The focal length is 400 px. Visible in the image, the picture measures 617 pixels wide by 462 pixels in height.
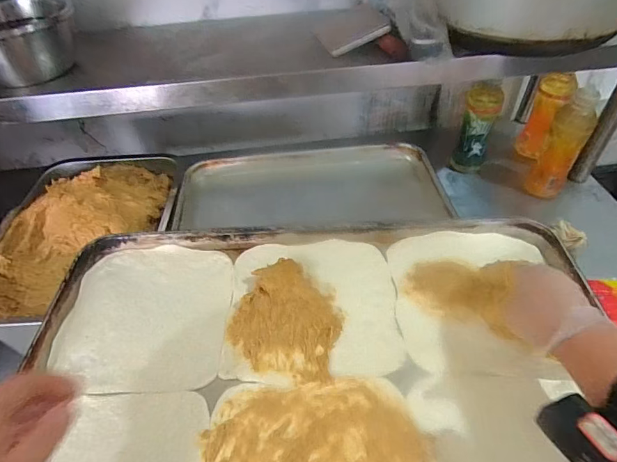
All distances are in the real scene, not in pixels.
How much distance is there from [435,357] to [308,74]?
456 mm

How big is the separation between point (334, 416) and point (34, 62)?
2.271 feet

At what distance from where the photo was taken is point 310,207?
2.152ft

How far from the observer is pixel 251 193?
66.0 centimetres

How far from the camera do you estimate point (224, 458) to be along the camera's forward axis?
1.184 feet

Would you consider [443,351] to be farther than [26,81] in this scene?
No

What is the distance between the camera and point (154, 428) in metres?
0.381

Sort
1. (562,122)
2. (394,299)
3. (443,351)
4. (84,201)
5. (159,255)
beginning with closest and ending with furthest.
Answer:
(443,351) → (394,299) → (159,255) → (84,201) → (562,122)

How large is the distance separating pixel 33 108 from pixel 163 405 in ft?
1.697

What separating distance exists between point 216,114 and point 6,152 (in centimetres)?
52.9

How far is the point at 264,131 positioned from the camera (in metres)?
1.050

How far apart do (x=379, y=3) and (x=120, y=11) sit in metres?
0.530

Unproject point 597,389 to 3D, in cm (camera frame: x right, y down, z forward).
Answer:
(21.0, 11.5, 29.1)

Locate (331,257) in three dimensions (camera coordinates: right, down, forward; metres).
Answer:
(0.029, 0.034, 0.519)

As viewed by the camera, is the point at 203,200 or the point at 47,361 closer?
the point at 47,361

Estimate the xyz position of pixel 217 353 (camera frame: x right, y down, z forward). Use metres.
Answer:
(-0.098, 0.132, 0.432)

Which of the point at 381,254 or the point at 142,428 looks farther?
the point at 381,254

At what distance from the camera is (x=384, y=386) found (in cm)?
39.6

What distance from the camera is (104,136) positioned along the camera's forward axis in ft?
3.250

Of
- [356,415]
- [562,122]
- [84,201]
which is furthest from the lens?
[562,122]

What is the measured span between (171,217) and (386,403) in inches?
15.96

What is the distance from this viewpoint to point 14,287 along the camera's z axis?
0.597 meters

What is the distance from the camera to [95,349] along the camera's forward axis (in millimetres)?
438
